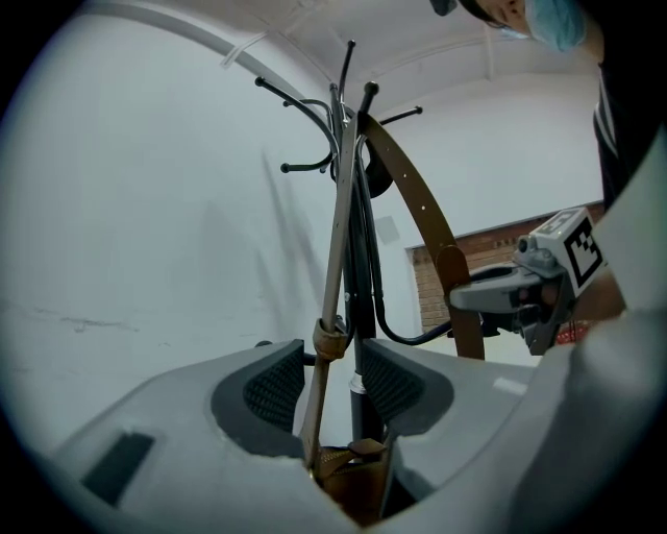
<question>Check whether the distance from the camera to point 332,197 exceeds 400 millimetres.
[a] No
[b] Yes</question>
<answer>[b] Yes</answer>
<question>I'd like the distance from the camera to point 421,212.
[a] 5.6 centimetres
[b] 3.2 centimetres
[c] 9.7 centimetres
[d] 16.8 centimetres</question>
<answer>[d] 16.8 centimetres</answer>
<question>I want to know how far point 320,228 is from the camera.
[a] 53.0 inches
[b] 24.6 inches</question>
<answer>[b] 24.6 inches</answer>
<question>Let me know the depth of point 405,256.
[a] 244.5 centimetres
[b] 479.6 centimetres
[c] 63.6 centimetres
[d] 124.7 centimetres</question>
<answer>[d] 124.7 centimetres</answer>
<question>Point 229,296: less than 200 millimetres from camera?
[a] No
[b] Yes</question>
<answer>[a] No</answer>
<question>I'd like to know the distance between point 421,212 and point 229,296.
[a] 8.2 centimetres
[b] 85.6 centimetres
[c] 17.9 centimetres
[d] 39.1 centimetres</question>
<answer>[d] 39.1 centimetres</answer>
